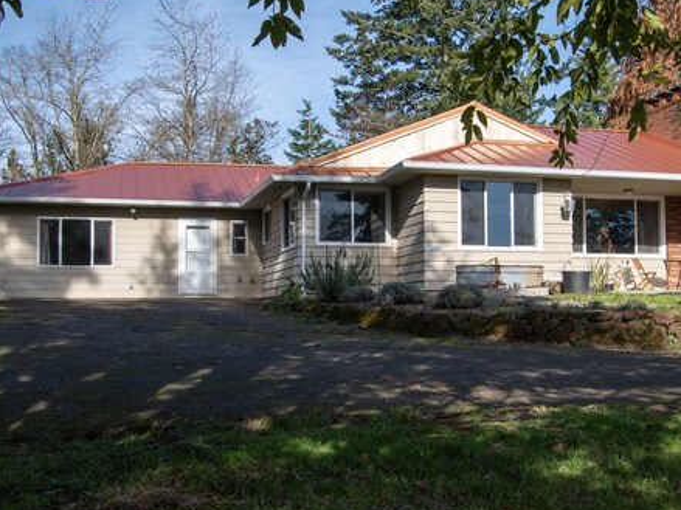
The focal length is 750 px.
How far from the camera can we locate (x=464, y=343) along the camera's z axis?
848cm

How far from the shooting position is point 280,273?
57.5ft

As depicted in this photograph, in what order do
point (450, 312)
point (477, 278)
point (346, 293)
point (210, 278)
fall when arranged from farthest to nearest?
point (210, 278) > point (477, 278) > point (346, 293) > point (450, 312)

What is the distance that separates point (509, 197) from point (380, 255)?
9.88 ft

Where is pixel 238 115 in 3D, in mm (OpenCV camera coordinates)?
(-4544, -6217, 33383)

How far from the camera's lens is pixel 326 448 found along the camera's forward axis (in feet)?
11.8

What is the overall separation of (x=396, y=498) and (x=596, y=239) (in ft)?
51.6

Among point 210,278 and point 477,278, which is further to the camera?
point 210,278

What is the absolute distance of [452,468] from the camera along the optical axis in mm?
3368

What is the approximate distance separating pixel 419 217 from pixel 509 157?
242 cm

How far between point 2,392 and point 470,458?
337 cm

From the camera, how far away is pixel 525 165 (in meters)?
14.8

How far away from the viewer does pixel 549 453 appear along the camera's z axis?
358 cm

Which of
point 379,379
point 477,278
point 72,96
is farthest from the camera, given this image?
point 72,96

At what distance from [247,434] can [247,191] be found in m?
17.1

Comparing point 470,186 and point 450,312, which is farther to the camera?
point 470,186

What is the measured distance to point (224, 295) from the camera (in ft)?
65.2

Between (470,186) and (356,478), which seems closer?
(356,478)

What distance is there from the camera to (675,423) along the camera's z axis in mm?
4168

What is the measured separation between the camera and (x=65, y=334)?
909 centimetres

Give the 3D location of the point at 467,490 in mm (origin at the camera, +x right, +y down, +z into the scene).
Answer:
(532, 984, 3123)

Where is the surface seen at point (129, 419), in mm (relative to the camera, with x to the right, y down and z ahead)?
(-1217, 949, 4396)

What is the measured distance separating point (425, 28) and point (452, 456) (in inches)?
1318
